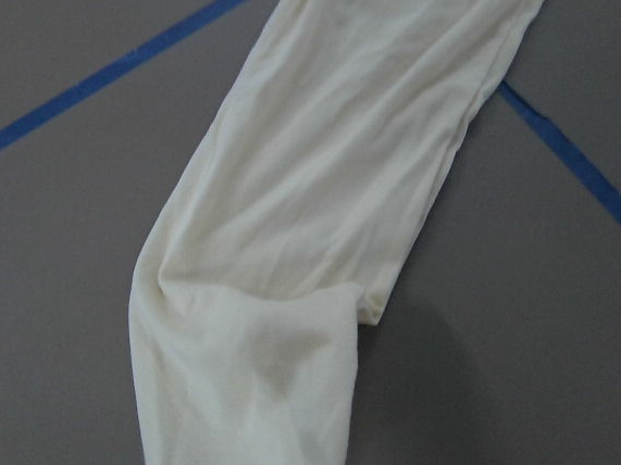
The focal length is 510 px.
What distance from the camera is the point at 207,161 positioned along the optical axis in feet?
0.753

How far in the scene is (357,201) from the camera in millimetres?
220

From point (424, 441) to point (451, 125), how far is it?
0.135m

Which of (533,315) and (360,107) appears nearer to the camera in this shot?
(533,315)

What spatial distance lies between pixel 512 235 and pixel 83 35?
0.232 meters

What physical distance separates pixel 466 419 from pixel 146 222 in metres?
0.159

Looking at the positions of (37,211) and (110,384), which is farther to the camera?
(37,211)

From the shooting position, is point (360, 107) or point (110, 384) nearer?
point (110, 384)

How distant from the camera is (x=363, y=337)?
0.688 ft

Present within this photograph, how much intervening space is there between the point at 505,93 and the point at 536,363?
12.3cm

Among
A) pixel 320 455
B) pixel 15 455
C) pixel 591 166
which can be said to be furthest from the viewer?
pixel 591 166

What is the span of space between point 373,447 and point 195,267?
102mm

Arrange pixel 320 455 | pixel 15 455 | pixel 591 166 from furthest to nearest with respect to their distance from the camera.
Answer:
pixel 591 166 → pixel 15 455 → pixel 320 455

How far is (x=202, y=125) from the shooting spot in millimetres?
241

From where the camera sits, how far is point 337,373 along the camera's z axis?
0.183m

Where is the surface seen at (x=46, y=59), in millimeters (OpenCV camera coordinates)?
(-135, -89, 256)

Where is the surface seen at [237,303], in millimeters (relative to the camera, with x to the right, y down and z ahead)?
(-29, 28, 199)

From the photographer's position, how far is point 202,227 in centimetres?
21.8

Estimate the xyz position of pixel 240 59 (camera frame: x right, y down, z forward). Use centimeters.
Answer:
(-3.5, -8.6, 25.2)

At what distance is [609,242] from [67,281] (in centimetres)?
23.6

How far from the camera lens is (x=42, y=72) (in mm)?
253

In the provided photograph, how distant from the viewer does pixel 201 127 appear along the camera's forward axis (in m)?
0.241

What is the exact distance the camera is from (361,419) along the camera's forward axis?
7.90 inches
